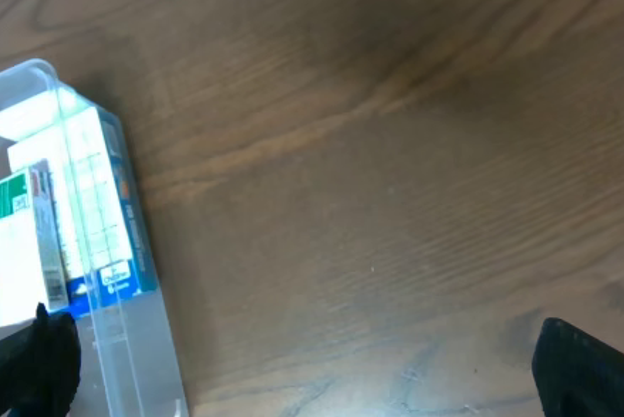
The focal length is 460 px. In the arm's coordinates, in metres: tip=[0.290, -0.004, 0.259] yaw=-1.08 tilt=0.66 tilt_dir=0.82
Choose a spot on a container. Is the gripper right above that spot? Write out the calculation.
Container: at (128, 407)
Going straight down, the gripper lands at: (393, 297)
Error right in the image ≈ -0.187 m
Error up in the image ≈ -0.078 m
Image right, in the arm's axes = (cos(yaw), sin(yaw)) = (cos(-1.08), sin(-1.08)) = (0.471, -0.882)
Image up, in the arm's axes = (-sin(yaw), cos(yaw)) = (0.882, 0.471)
Move = error right * image right + error up * image up = -0.187 * (0.471, -0.882) + (-0.078) * (0.882, 0.471) = (-0.157, 0.128) m
New position = tip + move = (0.290, -0.004) + (-0.157, 0.128) = (0.133, 0.124) m
Distance to move = sqrt((-0.157)^2 + 0.128^2) = 0.203 m
Lined up (within 0.02 m)? 0.203 >= 0.02, so no
